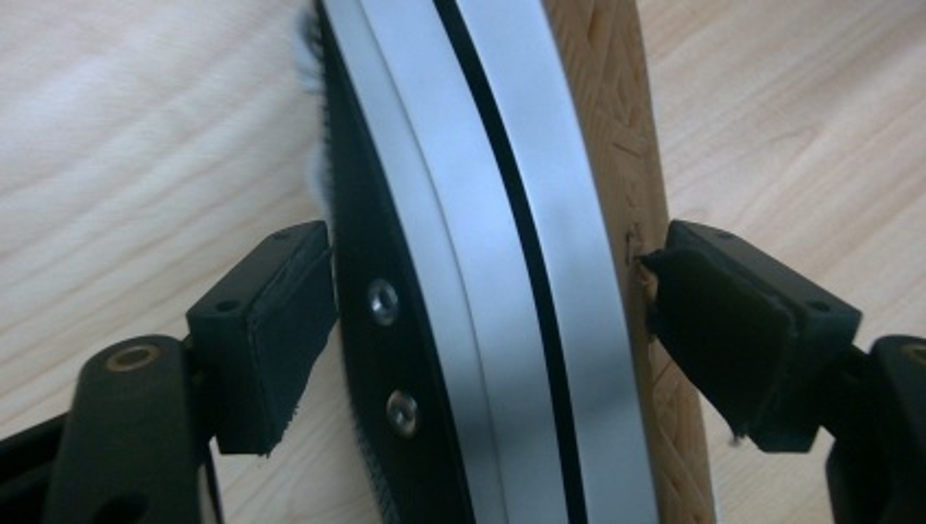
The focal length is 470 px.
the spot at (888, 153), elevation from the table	0 mm
